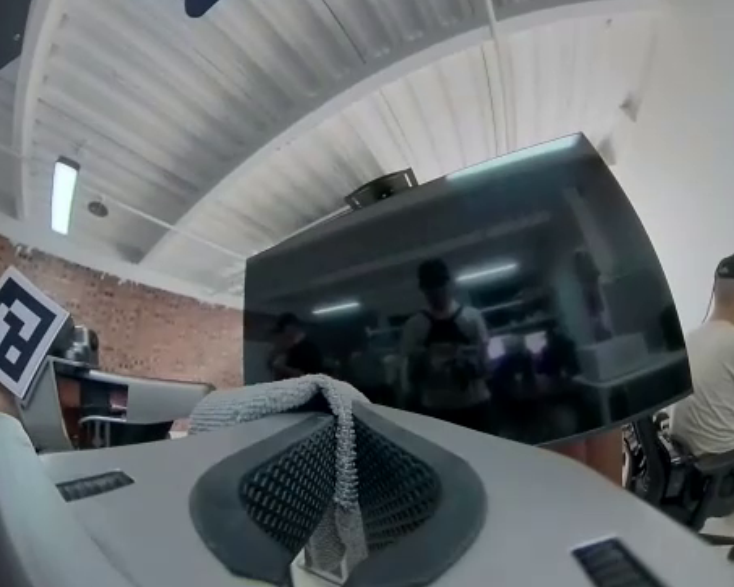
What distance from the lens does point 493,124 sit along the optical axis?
5.875ft

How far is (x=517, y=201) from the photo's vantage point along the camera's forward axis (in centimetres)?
56.1

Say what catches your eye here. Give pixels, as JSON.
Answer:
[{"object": "grey cloth", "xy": [271, 404]}]

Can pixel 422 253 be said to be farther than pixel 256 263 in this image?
No

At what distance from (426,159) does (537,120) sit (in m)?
1.156

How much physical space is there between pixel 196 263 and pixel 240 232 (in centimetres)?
100.0

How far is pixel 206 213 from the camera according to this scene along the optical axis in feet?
7.609

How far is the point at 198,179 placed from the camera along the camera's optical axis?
1852mm

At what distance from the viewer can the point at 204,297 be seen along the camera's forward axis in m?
3.726

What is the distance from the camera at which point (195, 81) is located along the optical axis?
106.0 centimetres

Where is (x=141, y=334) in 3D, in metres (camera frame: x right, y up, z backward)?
(-3.163, -0.651, -2.652)

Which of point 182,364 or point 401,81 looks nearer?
point 401,81

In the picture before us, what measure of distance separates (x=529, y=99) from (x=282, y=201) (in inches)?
102.45

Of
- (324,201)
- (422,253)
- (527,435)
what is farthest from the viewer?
(324,201)

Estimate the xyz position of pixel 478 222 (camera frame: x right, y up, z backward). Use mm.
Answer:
(297, 182, -598)

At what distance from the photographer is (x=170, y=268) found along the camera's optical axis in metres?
3.032

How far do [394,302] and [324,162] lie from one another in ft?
6.311

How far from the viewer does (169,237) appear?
242.3 centimetres
